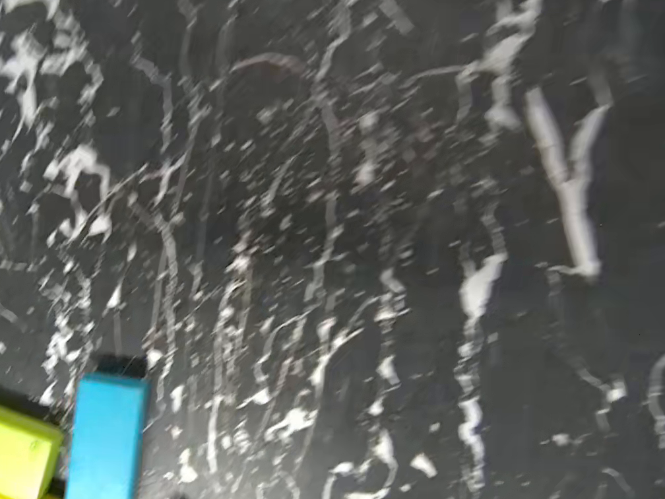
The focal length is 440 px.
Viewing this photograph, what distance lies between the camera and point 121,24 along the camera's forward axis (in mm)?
197

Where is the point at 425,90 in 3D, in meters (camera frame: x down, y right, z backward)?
(-0.064, 0.037, -0.219)

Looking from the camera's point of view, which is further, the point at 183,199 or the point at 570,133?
the point at 570,133

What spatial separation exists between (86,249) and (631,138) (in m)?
0.24

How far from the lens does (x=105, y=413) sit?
0.567ft

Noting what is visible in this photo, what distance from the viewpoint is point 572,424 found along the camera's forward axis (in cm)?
22.4

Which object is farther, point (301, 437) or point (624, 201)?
point (624, 201)

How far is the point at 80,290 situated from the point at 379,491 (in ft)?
0.54

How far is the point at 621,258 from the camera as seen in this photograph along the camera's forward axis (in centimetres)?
23.1

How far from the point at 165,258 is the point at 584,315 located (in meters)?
0.18

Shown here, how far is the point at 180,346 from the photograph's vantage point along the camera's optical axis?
19.4 centimetres

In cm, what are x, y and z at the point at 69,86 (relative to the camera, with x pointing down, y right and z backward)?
(-7.3, -12.4, -19.1)

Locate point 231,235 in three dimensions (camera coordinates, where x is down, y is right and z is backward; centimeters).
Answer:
(-0.6, -4.7, -20.1)

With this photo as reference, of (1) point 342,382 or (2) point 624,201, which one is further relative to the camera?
(2) point 624,201

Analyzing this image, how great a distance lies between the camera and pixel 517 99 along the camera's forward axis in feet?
0.74

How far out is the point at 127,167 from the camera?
0.19 metres

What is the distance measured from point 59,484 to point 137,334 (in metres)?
0.08

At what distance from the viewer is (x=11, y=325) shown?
7.07 inches

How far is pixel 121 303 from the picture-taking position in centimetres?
19.0

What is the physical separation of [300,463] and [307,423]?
0.02 metres
